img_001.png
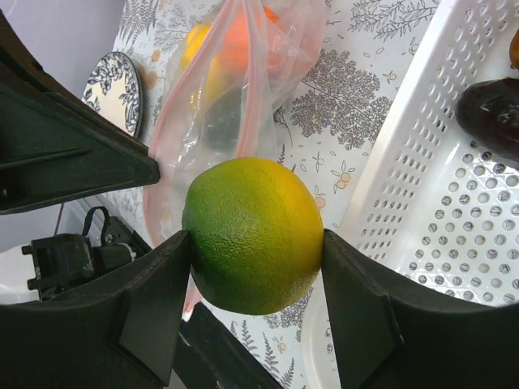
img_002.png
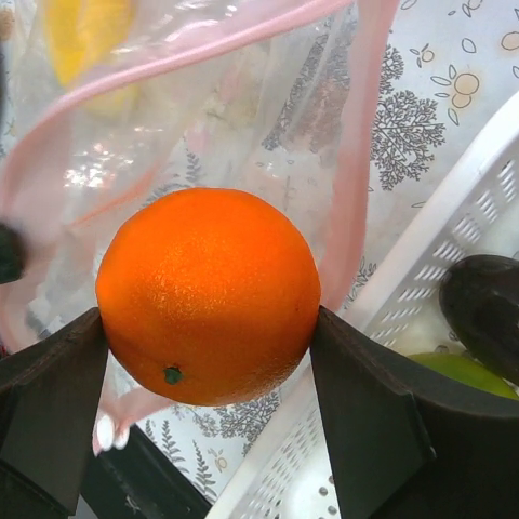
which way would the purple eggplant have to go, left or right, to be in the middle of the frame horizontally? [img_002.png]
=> left
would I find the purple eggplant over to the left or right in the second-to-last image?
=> right
